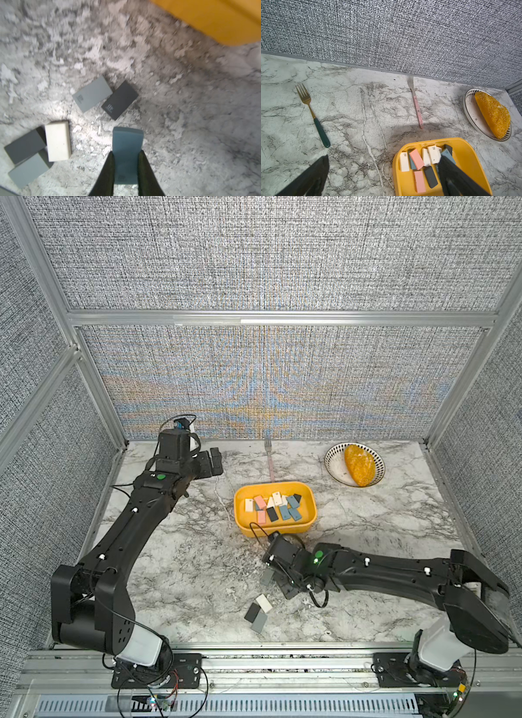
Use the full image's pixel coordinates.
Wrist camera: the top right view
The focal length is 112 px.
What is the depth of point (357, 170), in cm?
28.2
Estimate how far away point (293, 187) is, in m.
0.065
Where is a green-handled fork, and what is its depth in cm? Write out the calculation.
Location: (314, 115)
Opposite edges: (298, 84), (329, 146)
Span in the image = √((329 - 298)² + (146 - 84)²) = 69 px
Actual span ≈ 20.4 cm
Distance from the camera = focal length × actual span / span in the image = 112 × 20.4 / 69 = 33.1 cm
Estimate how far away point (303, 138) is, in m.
0.284
